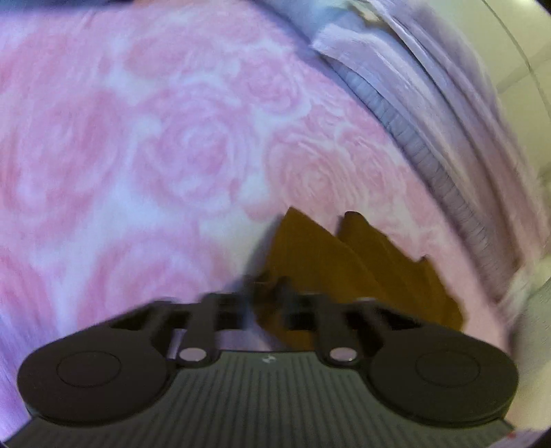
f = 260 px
<question>Depth-wise, which is further back, the blanket at (155, 145) or the duvet at (430, 114)?</question>
<answer>The duvet.</answer>
<question>I want to know how far the blanket at (155, 145) is from the brown garment at (348, 269). No need to be exact.</question>
<answer>0.19 m.</answer>
<question>Would the spot at pixel (288, 314) be more than 0.04 m from the camera in this shot? (yes/no)</question>
<answer>Yes.</answer>
